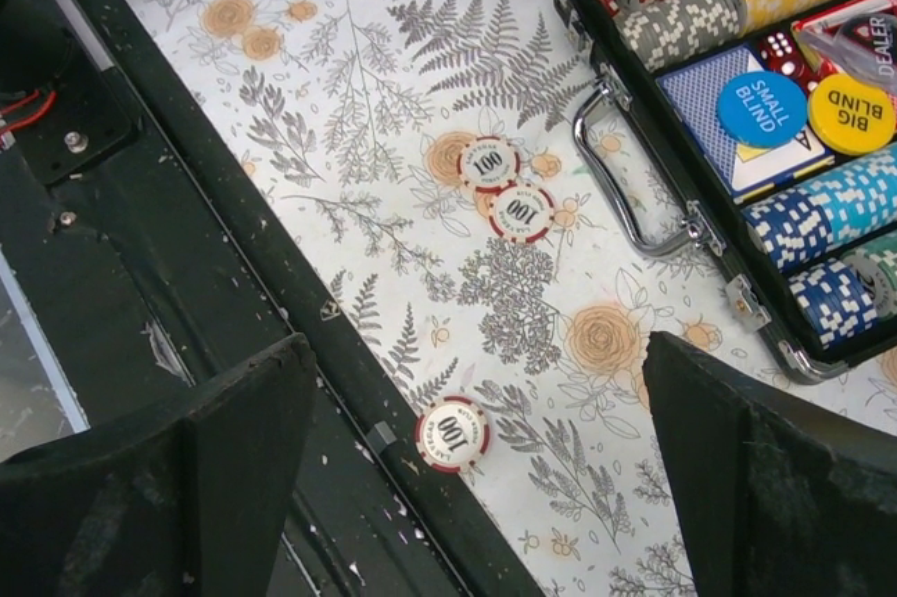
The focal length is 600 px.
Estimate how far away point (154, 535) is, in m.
0.077
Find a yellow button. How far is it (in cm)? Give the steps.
Location: (850, 108)
Edge pixels: (810, 100), (893, 134)
Size in pixels = sqrt((893 - 810)^2 + (134 - 100)^2) = 90 px
Actual size: about 5.0 cm
Depth = focal length * actual size / size in pixels = 600 * 5.0 / 90 = 33.3 cm
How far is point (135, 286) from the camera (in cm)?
36.7
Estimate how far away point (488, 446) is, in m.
0.324
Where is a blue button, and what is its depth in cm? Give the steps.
Location: (760, 101)
Edge pixels: (717, 109), (806, 109)
Size in pixels = 806 - 717 = 89 px
Actual size: about 4.9 cm
Depth = focal length * actual size / size in pixels = 600 * 4.9 / 89 = 33.0 cm
